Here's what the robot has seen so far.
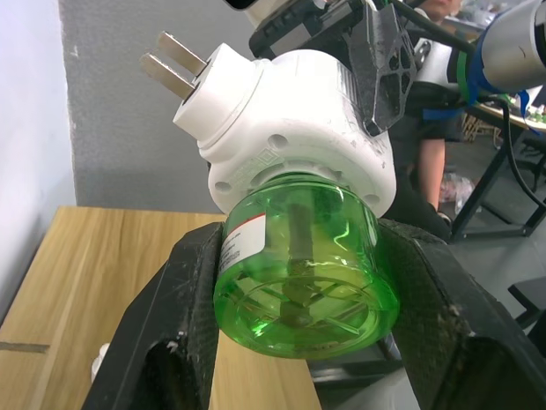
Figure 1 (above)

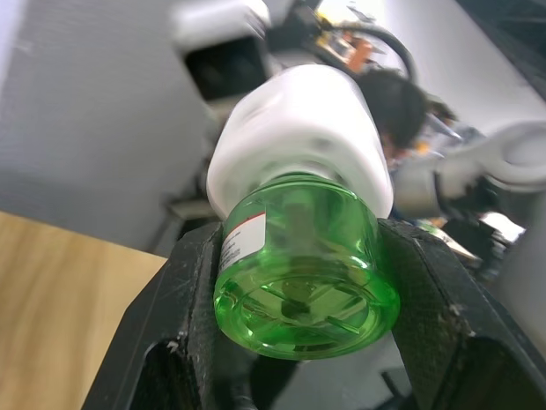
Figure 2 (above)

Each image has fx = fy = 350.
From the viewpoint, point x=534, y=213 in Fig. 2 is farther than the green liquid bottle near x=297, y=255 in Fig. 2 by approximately 17.2 centimetres.
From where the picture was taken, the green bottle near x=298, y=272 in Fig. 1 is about 6.9 centimetres away.
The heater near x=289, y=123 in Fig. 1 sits 9.0 centimetres from the camera.
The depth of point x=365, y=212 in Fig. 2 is 8.5 centimetres.
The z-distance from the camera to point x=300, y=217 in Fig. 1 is 7.8 centimetres.
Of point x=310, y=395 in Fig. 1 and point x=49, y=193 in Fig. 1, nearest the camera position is point x=310, y=395 in Fig. 1.
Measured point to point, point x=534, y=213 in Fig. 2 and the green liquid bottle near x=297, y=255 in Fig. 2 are 24.9 centimetres apart.
